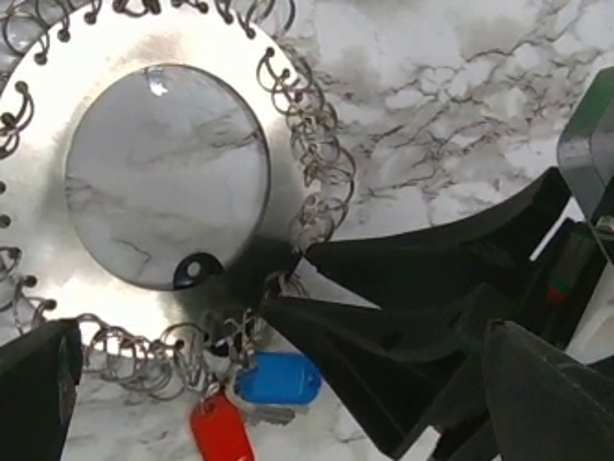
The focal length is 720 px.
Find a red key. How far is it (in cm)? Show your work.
Pixel: (216, 421)
Opposite edges: (201, 451), (246, 433)
Apparent size = sqrt((246 - 201)^2 + (451 - 433)^2) = 48 px
Actual size: about 2.1 cm
Distance from the camera = focal length * actual size / apparent size = 720 * 2.1 / 48 = 31.5 cm
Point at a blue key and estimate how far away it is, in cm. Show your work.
Pixel: (281, 378)
Opposite edges: (279, 353), (279, 404)
Apparent size = 404 - 353 = 51 px
Actual size: about 2.3 cm
Distance from the camera = focal length * actual size / apparent size = 720 * 2.3 / 51 = 32.5 cm
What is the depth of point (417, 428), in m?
0.25
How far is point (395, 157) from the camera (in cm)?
35.0
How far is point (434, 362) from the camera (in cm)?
22.5
